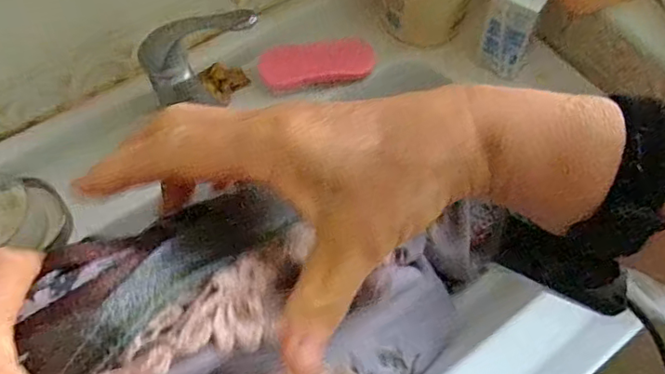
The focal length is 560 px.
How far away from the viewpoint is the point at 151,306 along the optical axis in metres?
0.189

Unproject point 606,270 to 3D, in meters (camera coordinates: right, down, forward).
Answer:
(0.127, 0.039, 0.253)

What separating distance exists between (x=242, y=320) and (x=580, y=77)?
22.41 inches

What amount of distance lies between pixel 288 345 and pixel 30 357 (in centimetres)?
8.3

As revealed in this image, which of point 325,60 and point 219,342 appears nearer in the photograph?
point 219,342

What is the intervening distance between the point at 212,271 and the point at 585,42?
0.542 m

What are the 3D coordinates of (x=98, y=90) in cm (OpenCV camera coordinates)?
(-24.9, -10.3, 60.3)

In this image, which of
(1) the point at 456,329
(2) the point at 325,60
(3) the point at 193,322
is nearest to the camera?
(3) the point at 193,322

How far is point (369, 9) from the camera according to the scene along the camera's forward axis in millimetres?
686

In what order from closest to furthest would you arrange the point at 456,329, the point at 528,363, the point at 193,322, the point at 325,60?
the point at 193,322 → the point at 528,363 → the point at 456,329 → the point at 325,60

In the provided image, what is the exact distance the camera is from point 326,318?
0.208 meters

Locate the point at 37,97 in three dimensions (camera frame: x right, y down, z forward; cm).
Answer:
(-30.3, -9.2, 58.5)

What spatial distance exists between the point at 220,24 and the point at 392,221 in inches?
13.01

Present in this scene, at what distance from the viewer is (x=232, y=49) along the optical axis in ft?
2.220

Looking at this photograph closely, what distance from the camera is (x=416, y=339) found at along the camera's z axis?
0.488 metres

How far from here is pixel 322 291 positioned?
206 mm

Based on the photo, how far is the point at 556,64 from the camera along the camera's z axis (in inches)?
25.91

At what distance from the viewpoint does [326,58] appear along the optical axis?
63.9 centimetres

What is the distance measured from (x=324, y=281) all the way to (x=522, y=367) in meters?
0.389

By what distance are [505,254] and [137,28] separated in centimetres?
46.8

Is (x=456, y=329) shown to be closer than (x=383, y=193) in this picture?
No

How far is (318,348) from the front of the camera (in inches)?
8.13
